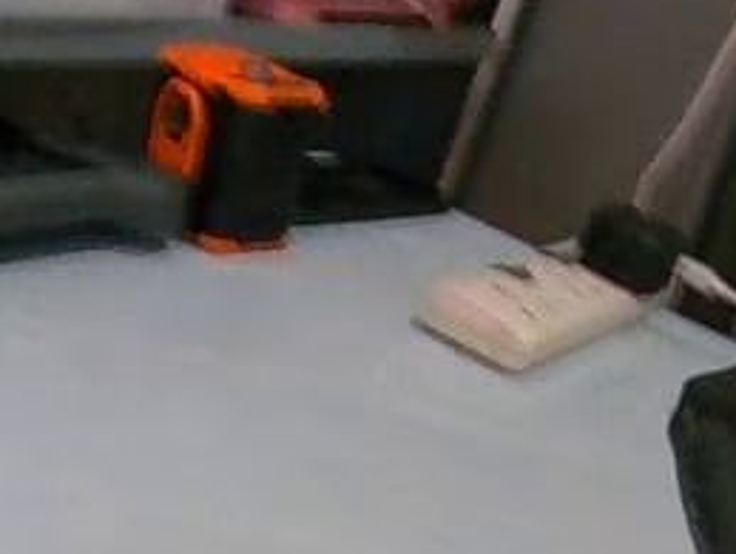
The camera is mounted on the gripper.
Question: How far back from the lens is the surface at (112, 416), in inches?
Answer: 15.7 inches.

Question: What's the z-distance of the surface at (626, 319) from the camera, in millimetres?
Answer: 621 millimetres, roughly.

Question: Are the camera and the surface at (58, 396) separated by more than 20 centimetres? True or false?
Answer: true

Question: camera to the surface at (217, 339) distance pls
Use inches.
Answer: About 19.0 inches from the camera.

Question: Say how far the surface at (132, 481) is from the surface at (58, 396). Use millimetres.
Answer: 56 millimetres or so.

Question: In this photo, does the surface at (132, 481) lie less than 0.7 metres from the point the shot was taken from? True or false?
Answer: true

